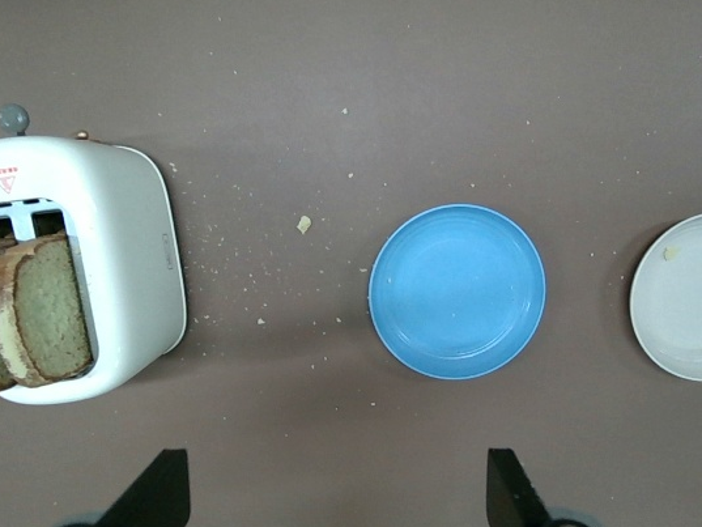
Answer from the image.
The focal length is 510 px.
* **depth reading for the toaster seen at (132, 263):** 448 millimeters
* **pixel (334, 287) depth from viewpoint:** 580 millimeters
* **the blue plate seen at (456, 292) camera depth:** 575 millimeters
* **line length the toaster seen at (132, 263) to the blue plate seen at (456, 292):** 338 millimeters
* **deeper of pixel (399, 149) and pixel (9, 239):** pixel (399, 149)
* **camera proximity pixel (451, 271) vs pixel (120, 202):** pixel (120, 202)
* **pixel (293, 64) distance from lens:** 548 millimeters
